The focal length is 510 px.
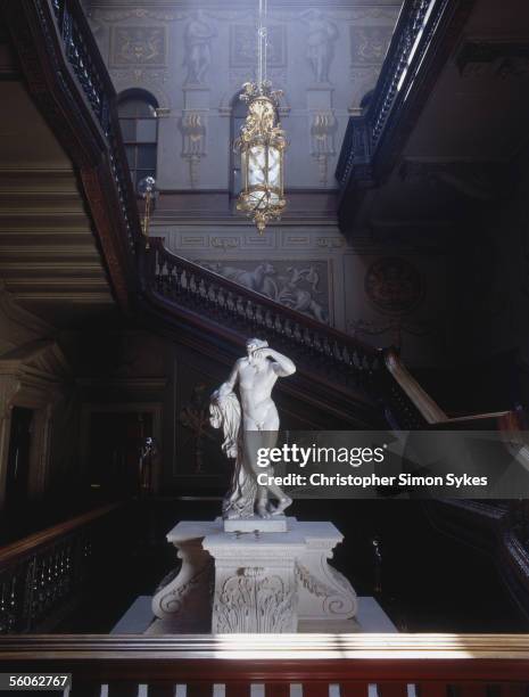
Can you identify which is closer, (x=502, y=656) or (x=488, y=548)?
(x=502, y=656)

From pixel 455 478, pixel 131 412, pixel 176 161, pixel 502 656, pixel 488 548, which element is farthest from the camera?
pixel 176 161

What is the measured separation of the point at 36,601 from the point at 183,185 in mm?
8043

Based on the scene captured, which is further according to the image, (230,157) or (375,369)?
(230,157)

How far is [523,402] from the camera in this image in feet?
24.0

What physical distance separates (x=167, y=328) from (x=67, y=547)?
11.8 ft

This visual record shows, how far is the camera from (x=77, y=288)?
21.7 ft

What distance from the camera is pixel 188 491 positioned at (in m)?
8.48

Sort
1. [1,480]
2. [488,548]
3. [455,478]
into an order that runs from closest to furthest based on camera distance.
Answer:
1. [488,548]
2. [455,478]
3. [1,480]

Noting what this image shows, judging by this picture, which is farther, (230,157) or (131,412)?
(230,157)

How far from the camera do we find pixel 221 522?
500cm

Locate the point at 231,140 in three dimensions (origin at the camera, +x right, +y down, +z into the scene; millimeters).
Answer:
(-685, -4310, 10578)

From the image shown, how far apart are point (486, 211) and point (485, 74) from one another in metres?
3.37

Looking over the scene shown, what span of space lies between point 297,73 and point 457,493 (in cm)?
935

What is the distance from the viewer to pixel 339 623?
435cm

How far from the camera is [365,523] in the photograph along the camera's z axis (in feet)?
22.7

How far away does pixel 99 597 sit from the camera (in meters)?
5.61

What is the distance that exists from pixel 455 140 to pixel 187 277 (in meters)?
4.34

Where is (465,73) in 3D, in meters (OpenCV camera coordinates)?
(2.22, -3.03, 5.63)

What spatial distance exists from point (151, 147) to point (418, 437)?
8.33 meters

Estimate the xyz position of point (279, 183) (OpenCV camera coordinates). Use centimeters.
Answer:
(16, -173, 535)

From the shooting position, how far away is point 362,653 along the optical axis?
1.44 meters

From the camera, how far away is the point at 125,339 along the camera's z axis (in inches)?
350
